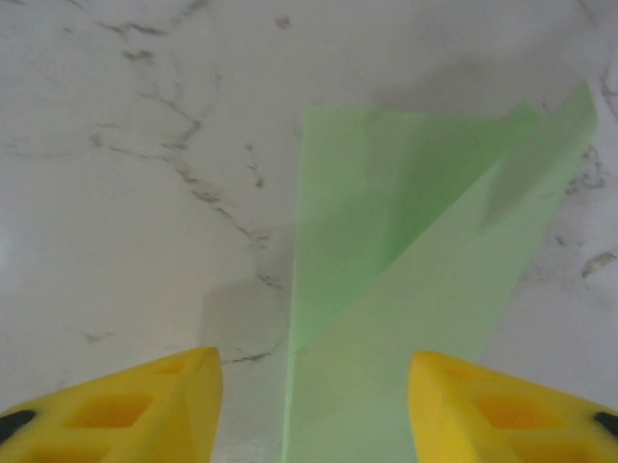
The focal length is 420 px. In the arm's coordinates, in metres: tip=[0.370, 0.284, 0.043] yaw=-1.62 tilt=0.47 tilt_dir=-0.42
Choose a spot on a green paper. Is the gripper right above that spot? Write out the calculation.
Green paper: pixel (427, 210)
Going straight down, the gripper lands at: (299, 335)
Gap right in the picture ≈ 0.038 m
Gap up in the picture ≈ 0.036 m
Picture right, in the arm's axes = (cos(yaw), sin(yaw)) = (cos(-1.62), sin(-1.62)) = (-0.049, -0.999)
Picture up, in the arm's axes = (-sin(yaw), cos(yaw)) = (0.999, -0.049)
Move = gap right * picture right + gap up * picture up = 0.038 * (-0.049, -0.999) + 0.036 * (0.999, -0.049) = (0.034, -0.040) m
Target = tip + move = (0.370, 0.284) + (0.034, -0.040) = (0.404, 0.244) m
Distance to move = sqrt(0.034^2 + (-0.040)^2) = 0.052 m
Lined up (within 0.02 m)? 0.052 >= 0.02, so no
